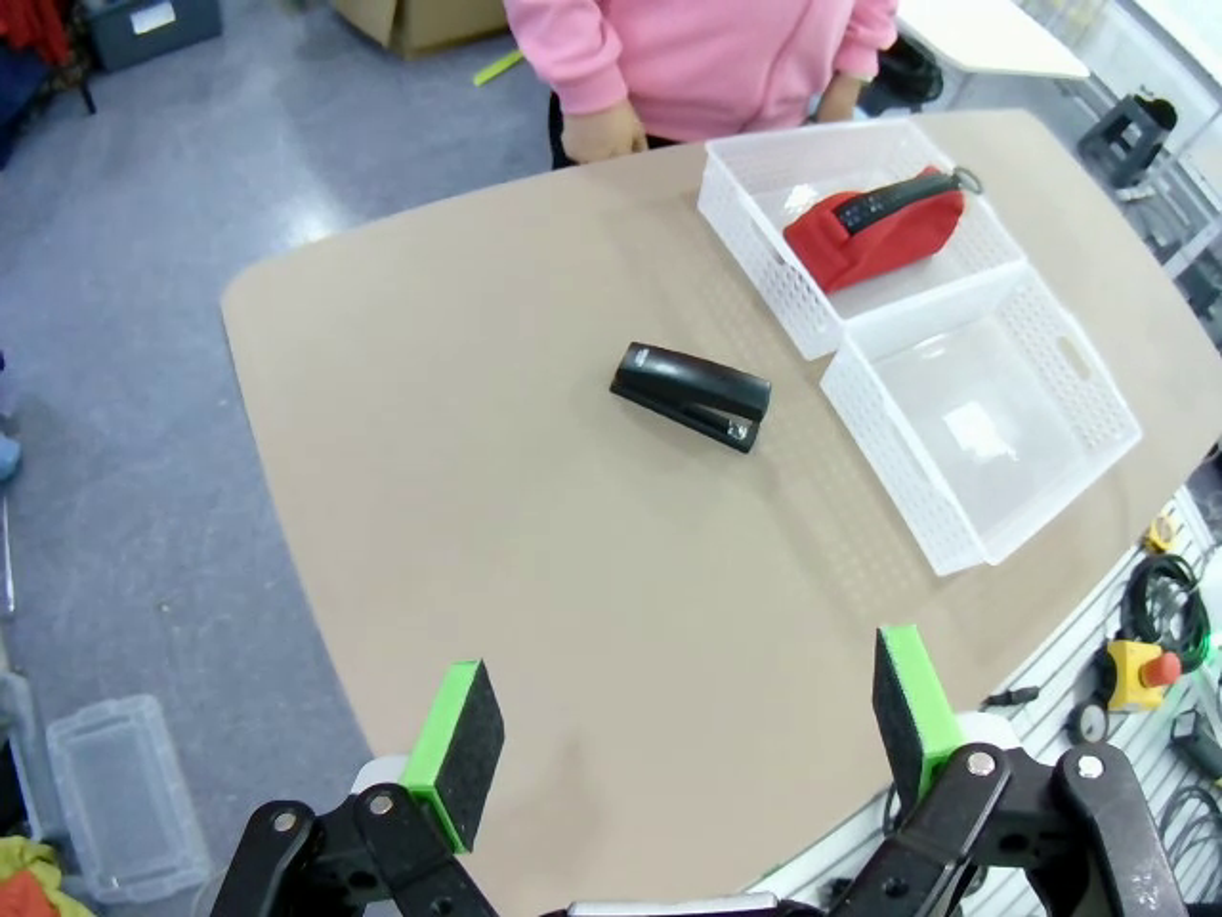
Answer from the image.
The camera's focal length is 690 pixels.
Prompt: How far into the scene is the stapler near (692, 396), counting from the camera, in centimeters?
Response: 50.0 centimeters.

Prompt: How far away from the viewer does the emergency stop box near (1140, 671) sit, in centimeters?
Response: 60.7 centimeters.

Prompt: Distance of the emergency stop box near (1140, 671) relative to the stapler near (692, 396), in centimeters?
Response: 62.6 centimeters.

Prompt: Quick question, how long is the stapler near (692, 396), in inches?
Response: 4.4 inches.

